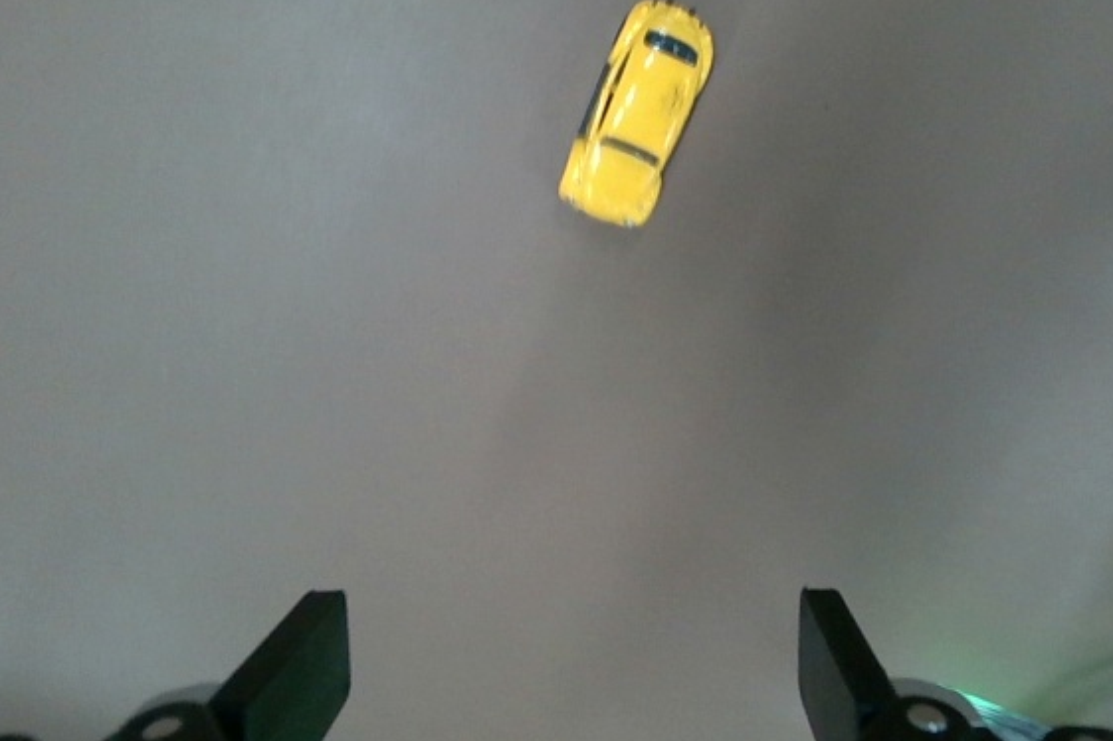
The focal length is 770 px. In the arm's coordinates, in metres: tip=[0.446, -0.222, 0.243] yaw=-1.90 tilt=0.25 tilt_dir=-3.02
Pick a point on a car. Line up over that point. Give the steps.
Car: at (638, 137)
Spot straight below the gripper: (550, 290)
Gap right in the picture ≈ 0.043 m
Gap up in the picture ≈ 0.079 m
Picture right, in the arm's axes = (cos(yaw), sin(yaw)) = (cos(-1.90), sin(-1.90)) = (-0.323, -0.946)
Picture up, in the arm's axes = (-sin(yaw), cos(yaw)) = (0.946, -0.323)
Move = gap right × picture right + gap up × picture up = 0.043 × (-0.323, -0.946) + 0.079 × (0.946, -0.323) = (0.061, -0.066) m
New position = tip + move = (0.446, -0.222) + (0.061, -0.066) = (0.507, -0.288) m
Distance to move = √(0.061² + (-0.066)²) = 0.090 m
Lined up to begin with (within 0.02 m)? 0.090 ≥ 0.02, so no
